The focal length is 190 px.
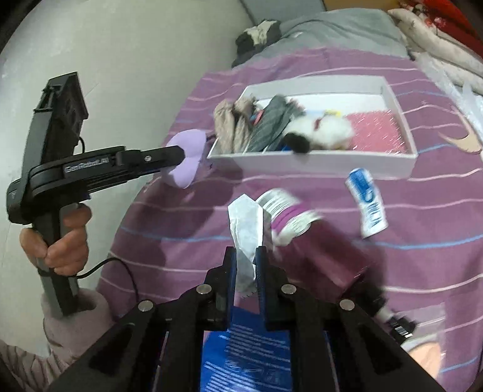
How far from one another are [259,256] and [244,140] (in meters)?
0.187

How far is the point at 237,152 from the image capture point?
10.18 inches

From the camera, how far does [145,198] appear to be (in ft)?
0.890

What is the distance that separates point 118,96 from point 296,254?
0.523 metres

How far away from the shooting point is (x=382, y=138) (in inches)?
6.86

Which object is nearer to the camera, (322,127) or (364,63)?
(322,127)

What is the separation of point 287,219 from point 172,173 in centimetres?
11.5

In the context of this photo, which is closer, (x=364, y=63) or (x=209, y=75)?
(x=364, y=63)

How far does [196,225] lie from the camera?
23.7 centimetres

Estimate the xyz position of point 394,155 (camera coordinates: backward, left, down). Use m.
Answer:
(-0.145, -0.155, -0.043)

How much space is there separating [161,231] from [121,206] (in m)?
0.284

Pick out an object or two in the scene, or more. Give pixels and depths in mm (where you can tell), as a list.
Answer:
- white tissue-like pack [247, 227]
- blue packet [256, 351]: 111 mm
- blue-and-white packet [367, 201]: 166 mm
- purple-and-white pack [290, 218]: 154 mm

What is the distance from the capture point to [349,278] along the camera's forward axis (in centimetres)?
10.2

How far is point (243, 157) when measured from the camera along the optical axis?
239 mm

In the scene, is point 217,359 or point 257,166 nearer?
point 217,359

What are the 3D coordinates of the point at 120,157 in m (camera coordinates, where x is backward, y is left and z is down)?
(-0.113, 0.084, -0.027)

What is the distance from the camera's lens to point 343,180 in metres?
0.195

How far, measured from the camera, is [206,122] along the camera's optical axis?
0.346 meters
